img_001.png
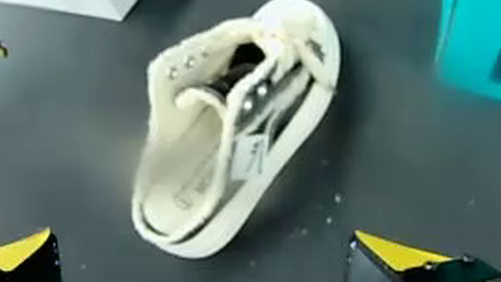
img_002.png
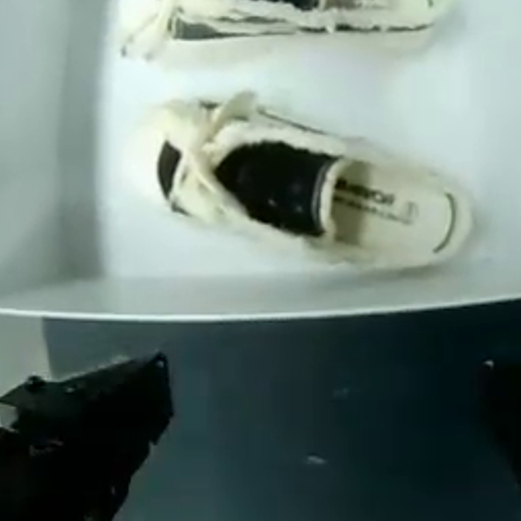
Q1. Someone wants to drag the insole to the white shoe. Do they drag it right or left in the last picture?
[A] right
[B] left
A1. [B] left

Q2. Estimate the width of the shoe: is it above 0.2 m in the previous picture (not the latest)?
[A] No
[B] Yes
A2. [A] No

